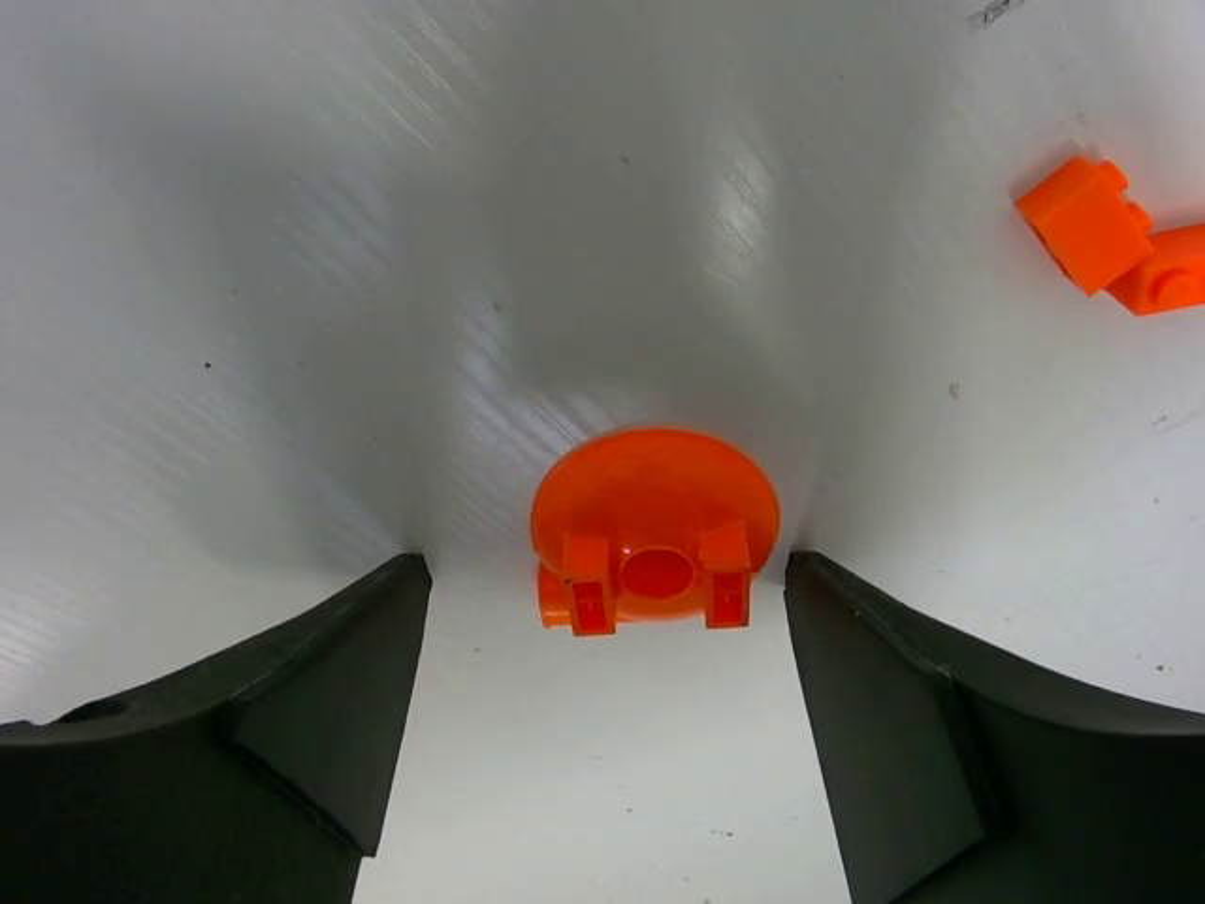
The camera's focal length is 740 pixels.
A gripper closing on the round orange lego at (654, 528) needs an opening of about 1.8in.
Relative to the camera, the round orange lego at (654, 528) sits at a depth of 5.2in.
